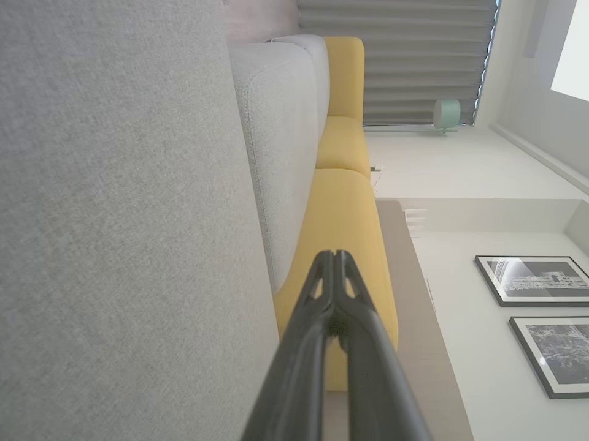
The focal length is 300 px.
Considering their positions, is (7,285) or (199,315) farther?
(199,315)

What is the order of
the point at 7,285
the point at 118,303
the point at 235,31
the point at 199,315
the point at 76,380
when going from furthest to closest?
the point at 235,31, the point at 199,315, the point at 118,303, the point at 76,380, the point at 7,285

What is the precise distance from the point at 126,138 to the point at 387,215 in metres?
1.809

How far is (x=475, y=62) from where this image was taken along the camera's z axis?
3179 millimetres

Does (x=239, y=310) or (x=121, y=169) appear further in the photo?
(x=239, y=310)

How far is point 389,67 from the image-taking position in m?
3.334

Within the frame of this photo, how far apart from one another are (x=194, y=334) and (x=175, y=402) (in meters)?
0.051

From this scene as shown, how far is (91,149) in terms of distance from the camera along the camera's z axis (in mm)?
163

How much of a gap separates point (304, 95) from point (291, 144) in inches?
13.84

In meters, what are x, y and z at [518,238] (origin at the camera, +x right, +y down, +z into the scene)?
(1.611, 0.126, 1.955)

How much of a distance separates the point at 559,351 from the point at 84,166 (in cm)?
175.6

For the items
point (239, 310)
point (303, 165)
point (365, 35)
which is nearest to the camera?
point (239, 310)

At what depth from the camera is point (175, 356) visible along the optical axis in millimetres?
228

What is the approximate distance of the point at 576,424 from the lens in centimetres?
92.8

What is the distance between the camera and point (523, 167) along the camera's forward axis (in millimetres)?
2343

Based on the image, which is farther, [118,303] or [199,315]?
[199,315]

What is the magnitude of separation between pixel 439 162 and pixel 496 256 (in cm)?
105.4

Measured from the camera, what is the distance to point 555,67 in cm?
242.6

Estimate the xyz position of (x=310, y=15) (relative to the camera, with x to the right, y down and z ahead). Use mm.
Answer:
(170, -2171, 3206)

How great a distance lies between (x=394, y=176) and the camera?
2.337 m

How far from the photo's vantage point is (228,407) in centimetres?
31.5

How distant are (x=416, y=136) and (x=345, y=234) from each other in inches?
101.35

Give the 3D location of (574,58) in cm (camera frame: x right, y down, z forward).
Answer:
(235.8, -139.1, 222.8)
